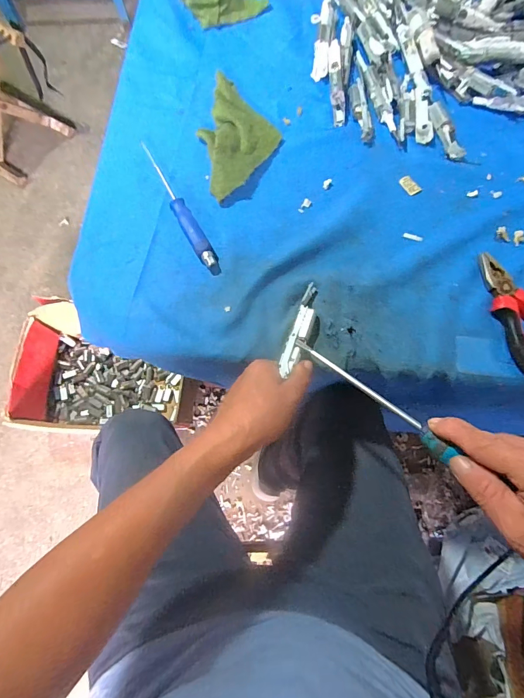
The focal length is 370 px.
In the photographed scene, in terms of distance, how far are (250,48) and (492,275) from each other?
17.64 inches

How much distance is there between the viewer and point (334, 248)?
0.42 m

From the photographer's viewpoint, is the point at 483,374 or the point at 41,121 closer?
the point at 483,374

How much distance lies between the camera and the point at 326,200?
440mm

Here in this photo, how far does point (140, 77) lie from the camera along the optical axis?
0.49m

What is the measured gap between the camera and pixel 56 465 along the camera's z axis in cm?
93.9

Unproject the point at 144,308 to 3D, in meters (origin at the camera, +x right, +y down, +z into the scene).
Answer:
(-0.126, -0.043, 0.394)

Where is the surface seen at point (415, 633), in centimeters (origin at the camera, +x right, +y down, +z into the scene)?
(15.8, 29.4, 37.7)

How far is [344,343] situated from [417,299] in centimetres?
10.6

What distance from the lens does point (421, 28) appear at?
1.569ft

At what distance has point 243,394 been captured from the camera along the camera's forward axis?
1.100ft

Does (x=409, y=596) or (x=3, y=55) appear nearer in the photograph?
(x=409, y=596)

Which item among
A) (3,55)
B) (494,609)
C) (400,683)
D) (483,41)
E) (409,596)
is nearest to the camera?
(400,683)

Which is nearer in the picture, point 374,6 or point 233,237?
point 233,237

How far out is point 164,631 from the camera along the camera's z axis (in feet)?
1.28

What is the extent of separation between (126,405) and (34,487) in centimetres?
29.2

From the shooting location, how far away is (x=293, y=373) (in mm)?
361

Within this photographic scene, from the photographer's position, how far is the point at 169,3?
518 mm

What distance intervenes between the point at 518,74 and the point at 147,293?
1.808 ft

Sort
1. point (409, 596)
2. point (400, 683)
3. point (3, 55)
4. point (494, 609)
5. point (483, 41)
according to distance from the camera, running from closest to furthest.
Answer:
1. point (400, 683)
2. point (409, 596)
3. point (483, 41)
4. point (494, 609)
5. point (3, 55)

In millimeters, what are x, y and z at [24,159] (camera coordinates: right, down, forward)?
(-790, -629, 1215)

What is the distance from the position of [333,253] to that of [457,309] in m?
0.15

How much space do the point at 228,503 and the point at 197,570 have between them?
520 mm
